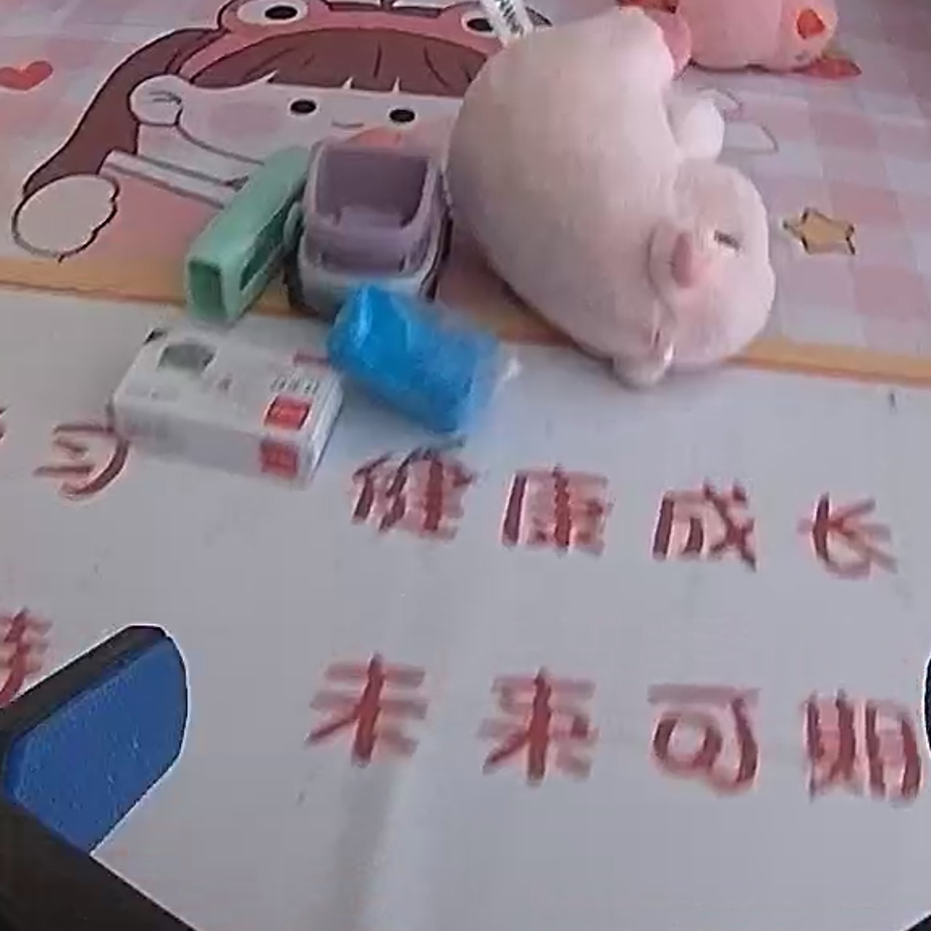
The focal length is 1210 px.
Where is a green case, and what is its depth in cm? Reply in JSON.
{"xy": [248, 235], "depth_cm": 33.5}
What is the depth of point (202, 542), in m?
0.281
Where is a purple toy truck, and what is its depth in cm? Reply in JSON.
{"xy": [369, 227], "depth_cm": 33.9}
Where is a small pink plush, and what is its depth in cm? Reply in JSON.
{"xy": [749, 25], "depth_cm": 47.3}
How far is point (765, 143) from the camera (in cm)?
45.4
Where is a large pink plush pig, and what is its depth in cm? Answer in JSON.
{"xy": [611, 194], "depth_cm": 31.5}
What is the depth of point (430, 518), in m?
0.296
